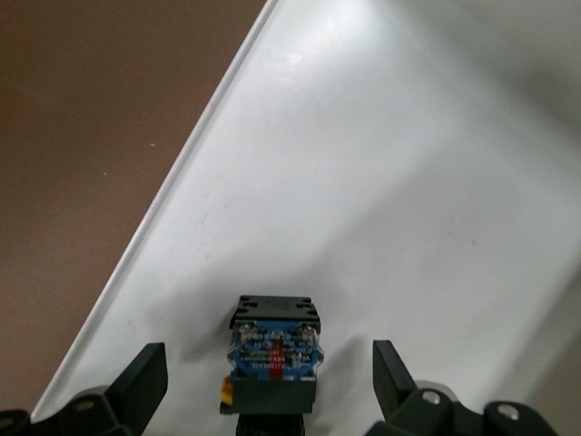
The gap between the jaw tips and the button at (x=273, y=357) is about 3 cm.
